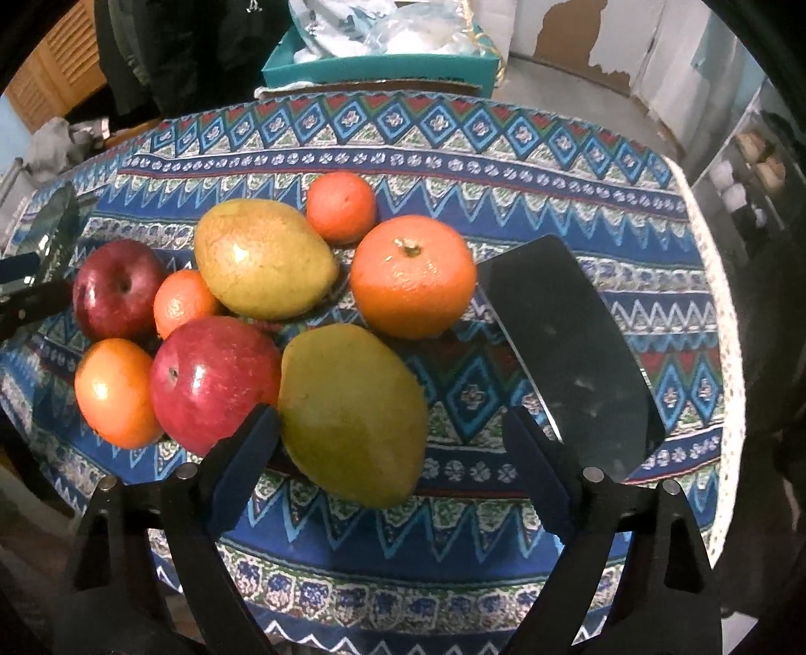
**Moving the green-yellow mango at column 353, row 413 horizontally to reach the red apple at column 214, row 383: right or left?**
Left.

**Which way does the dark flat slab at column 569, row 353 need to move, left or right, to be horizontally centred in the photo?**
Left.

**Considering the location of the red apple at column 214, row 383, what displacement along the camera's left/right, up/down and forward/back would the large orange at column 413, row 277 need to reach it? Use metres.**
Left 0.081 meters; down 0.044 meters; back 0.025 meters.

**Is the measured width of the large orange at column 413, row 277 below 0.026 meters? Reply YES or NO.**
NO.

